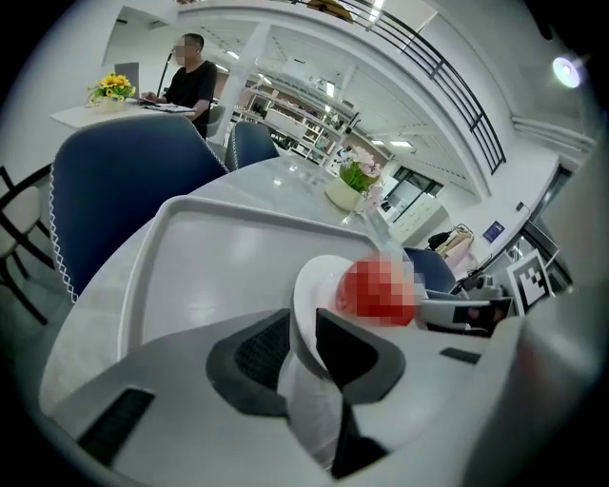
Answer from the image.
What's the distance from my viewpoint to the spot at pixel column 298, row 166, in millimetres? 592
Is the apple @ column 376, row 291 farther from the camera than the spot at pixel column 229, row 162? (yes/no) no
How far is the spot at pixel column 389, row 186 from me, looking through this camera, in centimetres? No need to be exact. 512
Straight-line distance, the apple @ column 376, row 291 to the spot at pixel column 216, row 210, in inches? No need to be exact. 8
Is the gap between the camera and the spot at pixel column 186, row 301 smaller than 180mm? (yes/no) yes
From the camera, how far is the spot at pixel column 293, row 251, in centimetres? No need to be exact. 19
